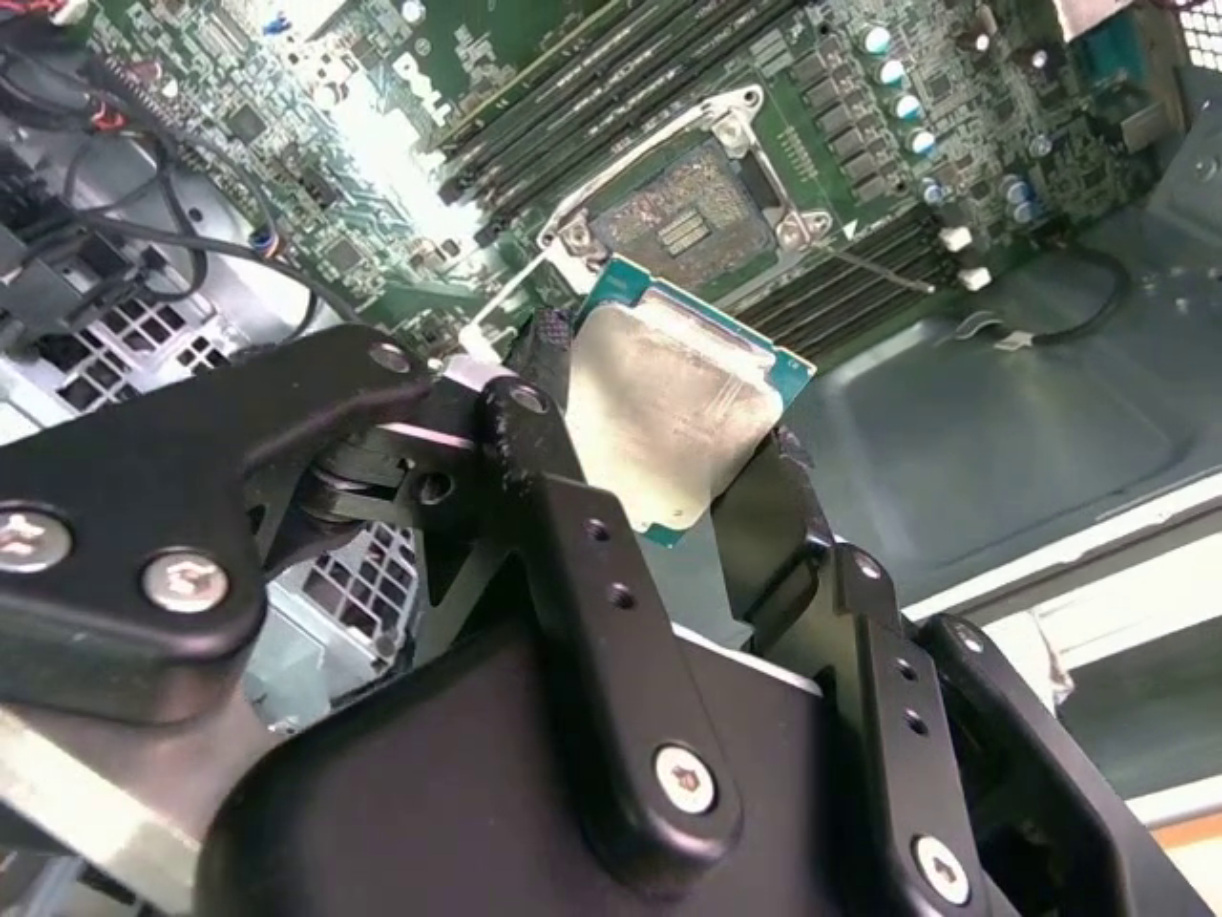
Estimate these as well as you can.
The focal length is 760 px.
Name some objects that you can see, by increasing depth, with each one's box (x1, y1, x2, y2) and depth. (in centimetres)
1. black cable: [21, 134, 166, 241], 25.1 cm
2. black cable: [74, 277, 139, 315], 25.7 cm
3. black cable: [1031, 245, 1134, 348], 26.6 cm
4. black RAM slot: [472, 0, 743, 195], 26.9 cm
5. black RAM slot: [441, 0, 685, 197], 26.9 cm
6. black RAM slot: [477, 0, 794, 245], 27.8 cm
7. black cable: [10, 50, 277, 231], 28.9 cm
8. green motherboard: [88, 0, 1176, 361], 29.1 cm
9. black cable: [143, 141, 210, 304], 29.3 cm
10. black cable: [80, 214, 365, 323], 29.7 cm
11. black RAM slot: [800, 288, 922, 363], 31.8 cm

